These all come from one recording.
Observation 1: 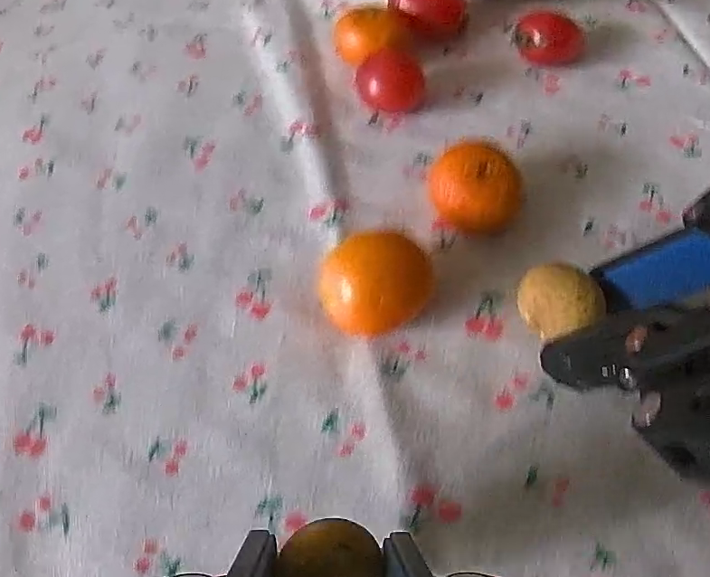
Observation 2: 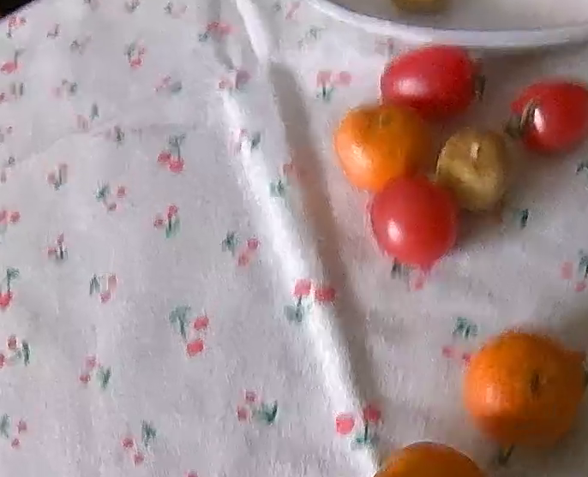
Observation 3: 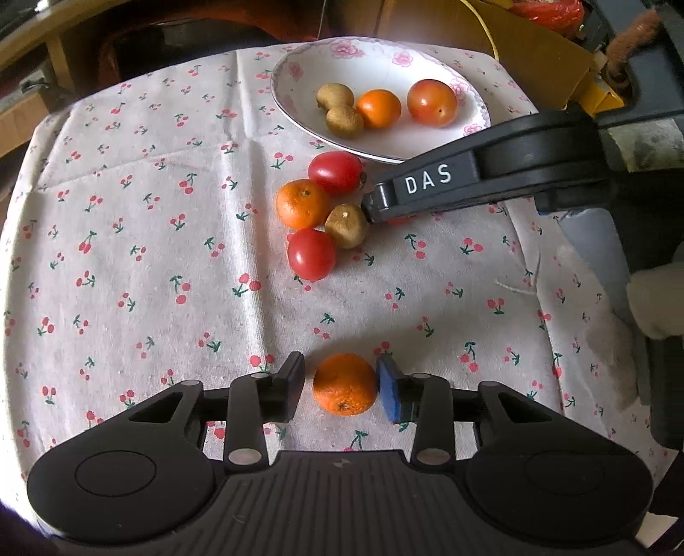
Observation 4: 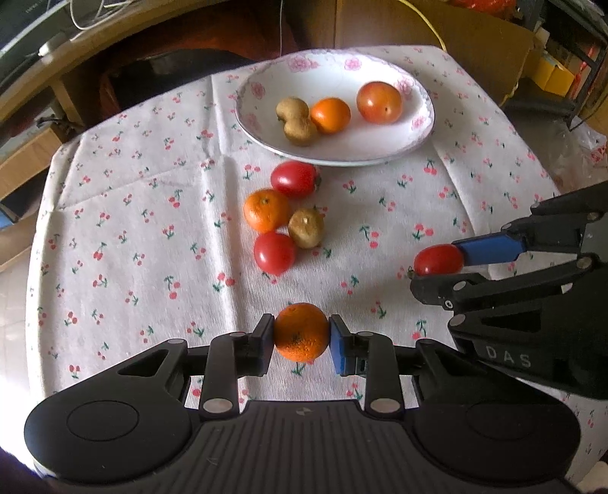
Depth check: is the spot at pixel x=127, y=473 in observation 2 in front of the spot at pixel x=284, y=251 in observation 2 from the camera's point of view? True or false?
true

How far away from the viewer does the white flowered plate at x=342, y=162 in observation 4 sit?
It's roughly 18.7 centimetres from the lens.

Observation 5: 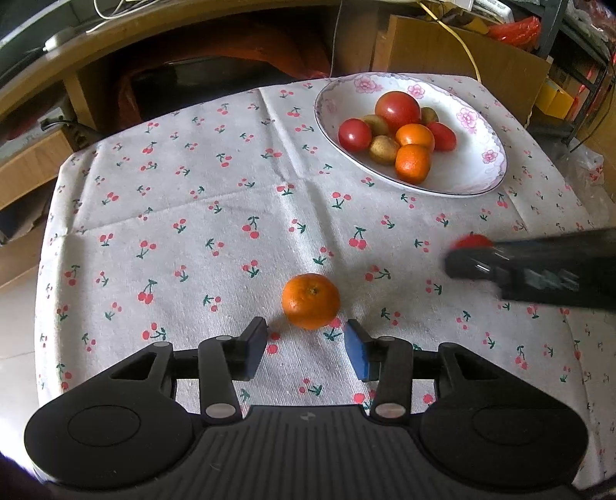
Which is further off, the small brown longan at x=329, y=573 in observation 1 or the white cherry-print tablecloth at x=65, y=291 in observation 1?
The white cherry-print tablecloth lies farther out.

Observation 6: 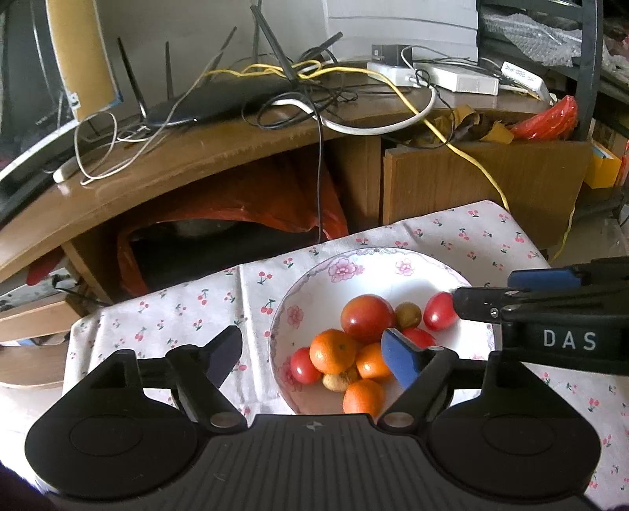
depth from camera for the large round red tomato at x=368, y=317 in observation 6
Approximately 21.5 centimetres.

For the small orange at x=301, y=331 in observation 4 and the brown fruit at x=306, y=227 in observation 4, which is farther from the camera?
The brown fruit is farther.

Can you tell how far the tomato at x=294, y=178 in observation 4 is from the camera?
Close to 19.9 centimetres.

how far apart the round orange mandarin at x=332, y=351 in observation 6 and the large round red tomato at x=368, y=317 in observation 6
That's roughly 4.0 centimetres.

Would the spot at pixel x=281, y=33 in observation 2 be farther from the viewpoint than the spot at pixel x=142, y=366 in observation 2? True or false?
true

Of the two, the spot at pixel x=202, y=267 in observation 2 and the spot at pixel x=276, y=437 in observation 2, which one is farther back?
Farther: the spot at pixel x=202, y=267 in observation 2

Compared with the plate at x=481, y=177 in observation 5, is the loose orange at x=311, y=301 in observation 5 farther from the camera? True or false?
false

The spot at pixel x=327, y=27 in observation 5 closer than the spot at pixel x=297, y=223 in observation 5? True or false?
false

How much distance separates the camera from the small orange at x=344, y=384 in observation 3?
The small orange at x=344, y=384 in observation 3 sits about 13.7 centimetres away.

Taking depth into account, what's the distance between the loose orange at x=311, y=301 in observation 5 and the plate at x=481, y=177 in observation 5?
Roughly 18.6 centimetres.

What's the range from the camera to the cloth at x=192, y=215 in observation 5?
The camera is 20.2 centimetres from the cloth at x=192, y=215 in observation 5.

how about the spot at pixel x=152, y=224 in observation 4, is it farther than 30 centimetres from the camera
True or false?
false

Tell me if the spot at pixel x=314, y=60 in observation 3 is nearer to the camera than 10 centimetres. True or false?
false

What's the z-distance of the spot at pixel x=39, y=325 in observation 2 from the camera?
Roughly 22.7 centimetres.

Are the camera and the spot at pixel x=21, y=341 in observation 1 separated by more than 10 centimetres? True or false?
true

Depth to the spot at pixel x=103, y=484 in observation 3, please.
About 4.1 centimetres.

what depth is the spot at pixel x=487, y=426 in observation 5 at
4.8 centimetres, roughly.

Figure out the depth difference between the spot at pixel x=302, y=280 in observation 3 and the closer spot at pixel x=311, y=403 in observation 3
Around 2.5 centimetres deeper.

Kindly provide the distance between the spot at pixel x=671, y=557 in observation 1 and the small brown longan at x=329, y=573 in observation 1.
About 10.1 centimetres.

